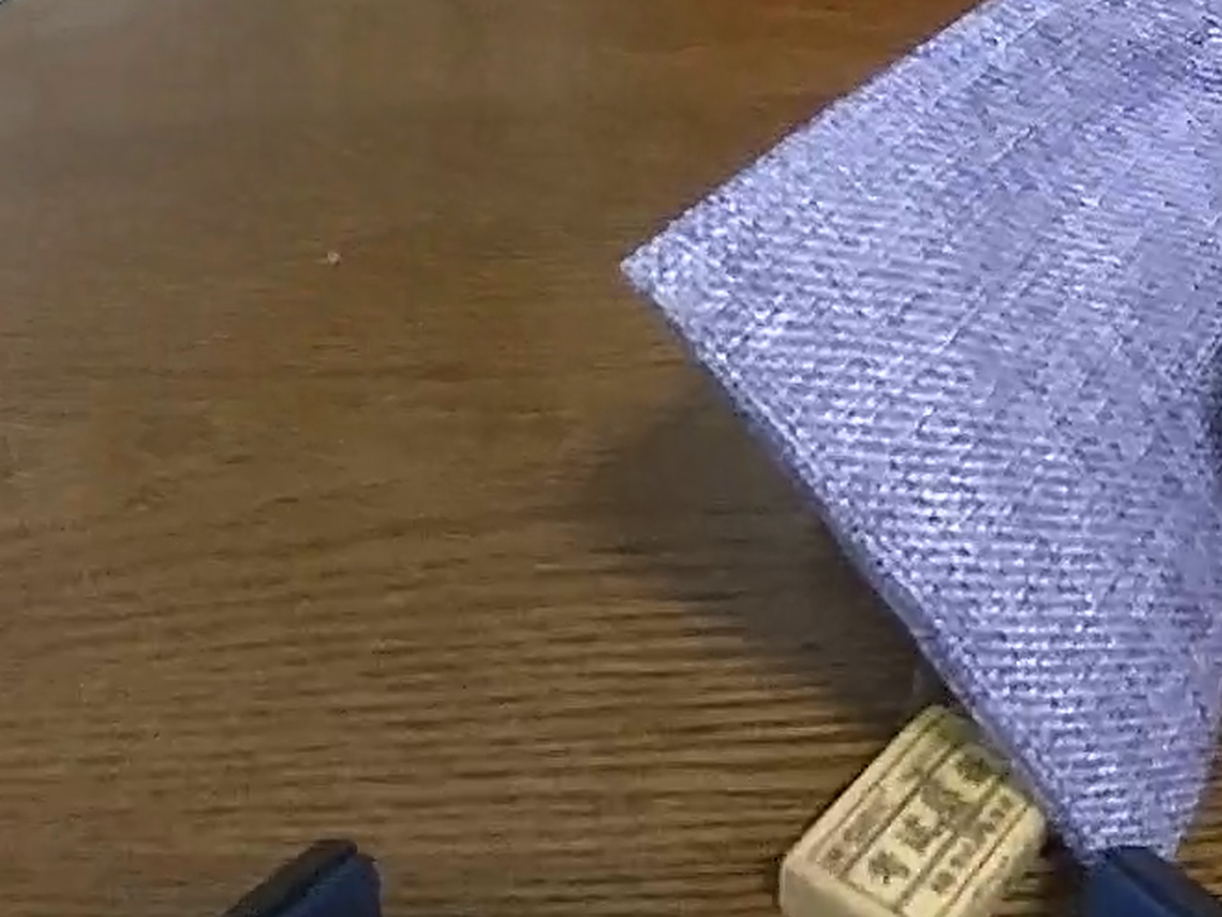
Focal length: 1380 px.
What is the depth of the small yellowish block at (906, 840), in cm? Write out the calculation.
Real size ≈ 2.2 cm
Edge pixels: (845, 793), (993, 907)
Size in pixels = √((993 - 845)² + (907 - 793)²) = 187 px
Distance from the camera = focal length · real size / size in pixels = 1380 · 2.2 / 187 = 16.2 cm
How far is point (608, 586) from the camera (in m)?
0.202
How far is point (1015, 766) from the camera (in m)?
0.155
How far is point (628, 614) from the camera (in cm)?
19.8
